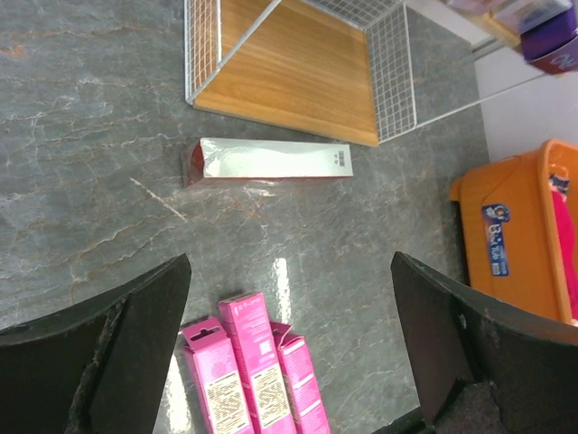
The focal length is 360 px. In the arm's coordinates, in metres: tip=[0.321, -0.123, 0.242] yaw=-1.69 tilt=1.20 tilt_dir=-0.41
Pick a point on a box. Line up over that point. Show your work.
Box: pixel (244, 312)
Going straight down, the gripper lands at: (150, 283)
Error right in the picture ≈ 0.084 m
Error up in the picture ≈ -0.028 m
Picture right, in the arm's axes = (cos(yaw), sin(yaw)) = (cos(-1.69), sin(-1.69)) = (-0.119, -0.993)
Picture up, in the arm's axes = (-sin(yaw), cos(yaw)) = (0.993, -0.119)
Move = error right × picture right + error up × picture up = 0.084 × (-0.119, -0.993) + (-0.028) × (0.993, -0.119) = (-0.038, -0.080) m
Goal = tip + move = (0.321, -0.123) + (-0.038, -0.080) = (0.283, -0.203) m
Length of the move = √((-0.038)² + (-0.080)²) = 0.089 m
Lined up already (within 0.02 m)? 0.089 ≥ 0.02, so no
